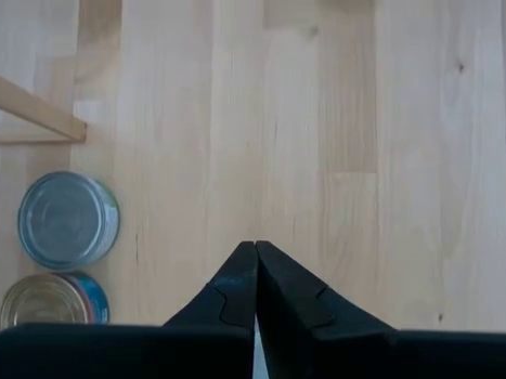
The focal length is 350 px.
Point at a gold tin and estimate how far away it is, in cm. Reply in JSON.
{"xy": [53, 306], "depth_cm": 28.6}
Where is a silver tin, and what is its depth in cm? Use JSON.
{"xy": [67, 220], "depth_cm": 30.1}
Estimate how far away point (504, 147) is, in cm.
27.2
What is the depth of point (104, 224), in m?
0.298
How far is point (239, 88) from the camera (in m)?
0.315
